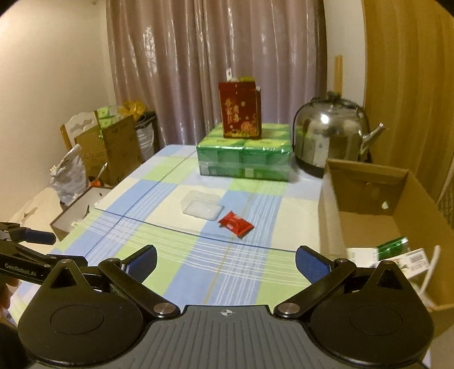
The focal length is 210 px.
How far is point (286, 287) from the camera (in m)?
0.31
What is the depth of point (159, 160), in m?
0.75
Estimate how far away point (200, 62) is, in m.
1.33
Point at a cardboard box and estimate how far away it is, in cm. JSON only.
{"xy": [117, 149], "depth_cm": 122.3}
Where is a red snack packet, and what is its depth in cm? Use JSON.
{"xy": [235, 223], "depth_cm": 42.9}
